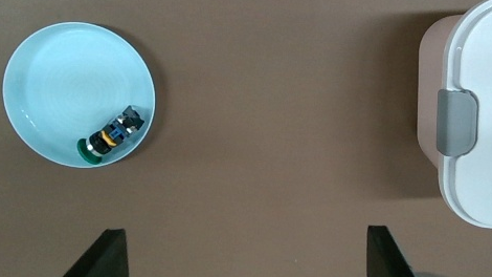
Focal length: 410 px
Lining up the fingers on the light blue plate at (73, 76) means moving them 247 mm to the left and 38 mm up.
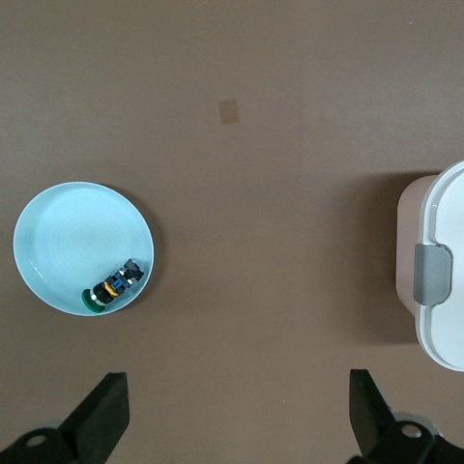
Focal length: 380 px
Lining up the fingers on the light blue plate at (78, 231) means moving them 247 mm to the left and 38 mm up.
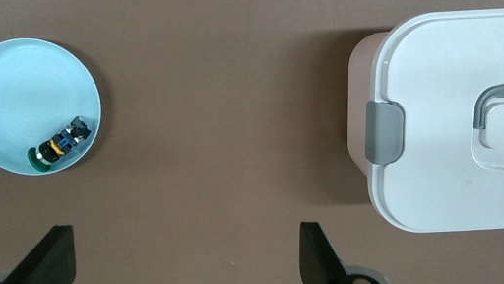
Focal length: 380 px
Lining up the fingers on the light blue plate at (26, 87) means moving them 245 mm to the left and 30 mm up.
